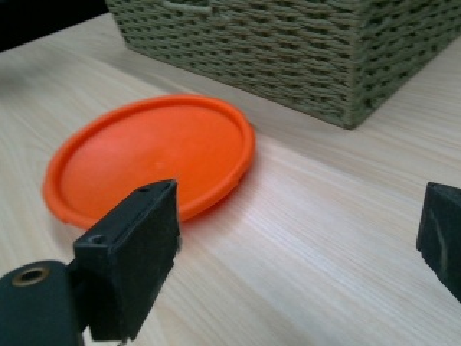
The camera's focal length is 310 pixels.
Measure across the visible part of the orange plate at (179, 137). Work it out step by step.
Real span: about 15.2 cm
Edges: (48, 169), (252, 151)
Span in the image = sqrt((252 - 48)^2 + (169 - 151)^2) = 205 px
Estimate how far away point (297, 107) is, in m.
0.271
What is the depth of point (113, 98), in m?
0.345
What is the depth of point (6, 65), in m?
0.485
